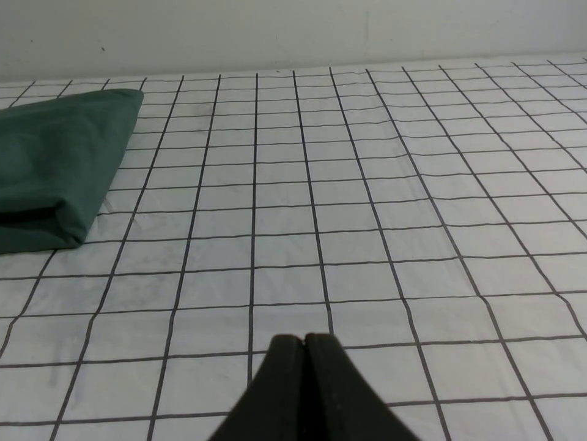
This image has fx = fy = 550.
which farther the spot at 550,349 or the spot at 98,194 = spot at 98,194
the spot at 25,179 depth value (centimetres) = 41.2
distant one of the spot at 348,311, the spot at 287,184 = spot at 287,184
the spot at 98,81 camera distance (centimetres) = 72.0
